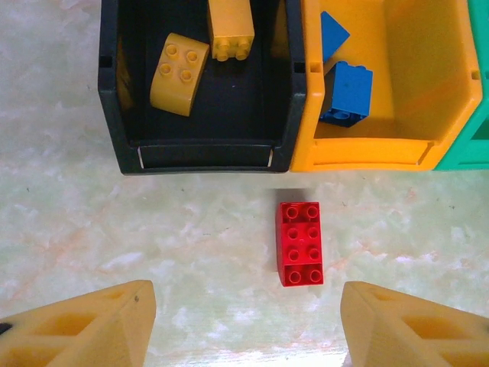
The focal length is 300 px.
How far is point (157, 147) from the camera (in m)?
0.198
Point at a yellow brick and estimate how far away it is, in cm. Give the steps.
Pixel: (184, 55)
Opposite edges: (167, 110), (188, 38)
Apparent size = √((188 - 167)² + (110 - 38)²) = 75 px
True size ≈ 5.9 cm
Distance = focal length × true size / apparent size = 300 × 5.9 / 75 = 23.6 cm
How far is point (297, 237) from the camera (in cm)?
22.7
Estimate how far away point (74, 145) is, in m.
0.233
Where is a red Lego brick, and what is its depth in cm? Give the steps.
Pixel: (299, 255)
Opposite edges: (296, 203), (300, 284)
Apparent size = √((300 - 296)² + (284 - 203)²) = 81 px
True size ≈ 6.2 cm
Distance = focal length × true size / apparent size = 300 × 6.2 / 81 = 23.0 cm
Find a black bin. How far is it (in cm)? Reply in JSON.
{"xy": [241, 125], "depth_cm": 25.2}
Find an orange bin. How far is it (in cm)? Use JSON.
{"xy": [415, 43], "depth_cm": 24.5}
